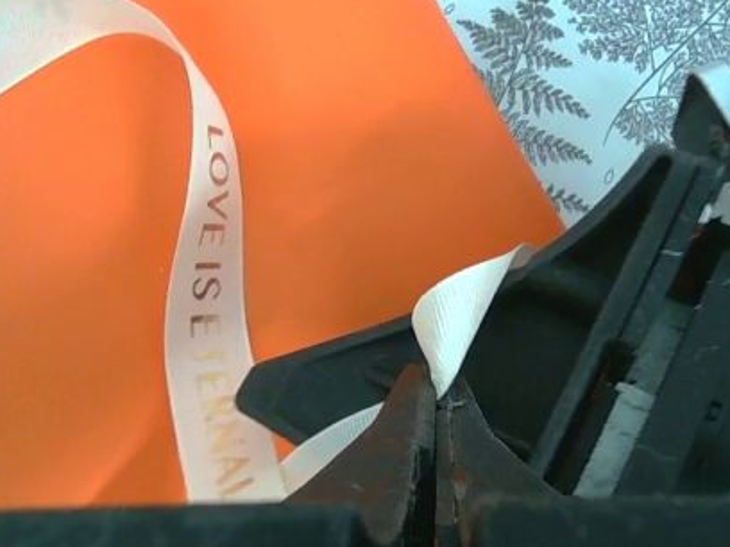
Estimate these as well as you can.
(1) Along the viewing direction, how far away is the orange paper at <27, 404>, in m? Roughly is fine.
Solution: The orange paper at <27, 404> sits about 0.20 meters away.
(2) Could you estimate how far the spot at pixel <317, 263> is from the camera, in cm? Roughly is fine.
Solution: 23 centimeters, roughly.
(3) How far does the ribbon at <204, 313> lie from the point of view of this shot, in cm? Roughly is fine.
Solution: It's roughly 21 centimeters from the lens.
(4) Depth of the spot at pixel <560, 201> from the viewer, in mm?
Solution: About 263 millimeters.
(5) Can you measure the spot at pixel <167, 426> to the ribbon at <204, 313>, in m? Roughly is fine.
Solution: The distance is about 0.03 meters.
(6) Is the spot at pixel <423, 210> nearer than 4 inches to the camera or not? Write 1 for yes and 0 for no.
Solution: 0
